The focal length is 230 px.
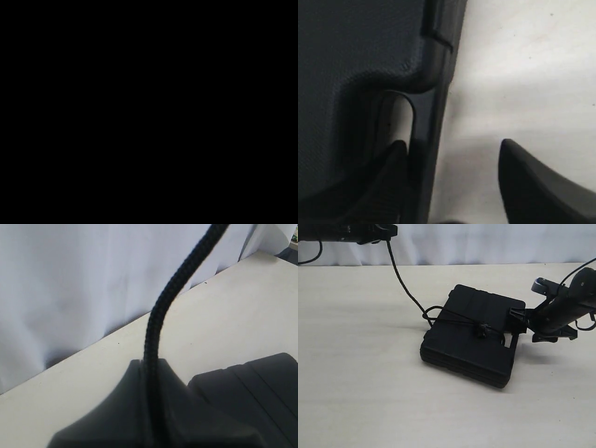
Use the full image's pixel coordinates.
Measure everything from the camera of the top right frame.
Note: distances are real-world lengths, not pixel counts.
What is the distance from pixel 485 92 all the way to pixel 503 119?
0.021 m

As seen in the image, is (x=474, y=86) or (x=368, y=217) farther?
(x=474, y=86)

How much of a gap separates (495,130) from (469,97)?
2.8cm

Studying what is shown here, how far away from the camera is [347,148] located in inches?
3.86

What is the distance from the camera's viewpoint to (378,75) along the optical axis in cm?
9.1

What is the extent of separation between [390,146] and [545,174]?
66mm

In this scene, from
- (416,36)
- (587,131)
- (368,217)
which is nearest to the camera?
(368,217)

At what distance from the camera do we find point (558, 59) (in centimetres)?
14.3

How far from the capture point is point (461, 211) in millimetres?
160

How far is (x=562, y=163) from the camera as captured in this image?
0.144 meters

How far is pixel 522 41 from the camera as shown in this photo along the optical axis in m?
0.147

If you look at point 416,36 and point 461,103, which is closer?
point 416,36

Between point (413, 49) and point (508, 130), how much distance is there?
0.092 m

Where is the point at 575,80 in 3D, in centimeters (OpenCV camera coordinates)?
(7.9, -1.4, 14.1)

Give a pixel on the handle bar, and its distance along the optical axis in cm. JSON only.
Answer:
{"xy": [424, 135], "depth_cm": 10.4}

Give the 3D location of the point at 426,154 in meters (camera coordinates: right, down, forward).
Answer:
(-0.009, 0.023, 0.104)

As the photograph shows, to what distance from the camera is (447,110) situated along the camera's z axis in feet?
0.525

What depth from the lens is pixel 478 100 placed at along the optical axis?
6.11 inches
